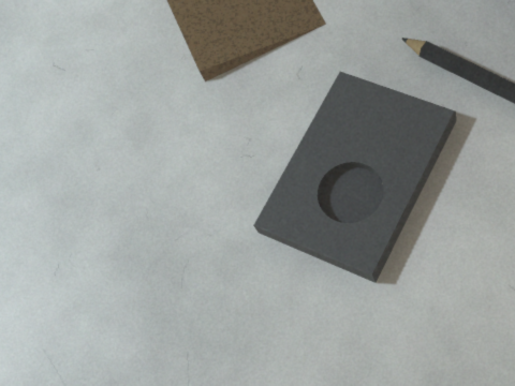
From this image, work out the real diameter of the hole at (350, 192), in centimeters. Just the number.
2.5

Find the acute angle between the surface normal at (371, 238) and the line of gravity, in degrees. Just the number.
0

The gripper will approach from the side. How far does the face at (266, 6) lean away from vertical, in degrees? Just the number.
82

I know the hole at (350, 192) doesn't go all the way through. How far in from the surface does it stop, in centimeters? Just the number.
0.5

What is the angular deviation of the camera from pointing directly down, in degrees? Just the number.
29

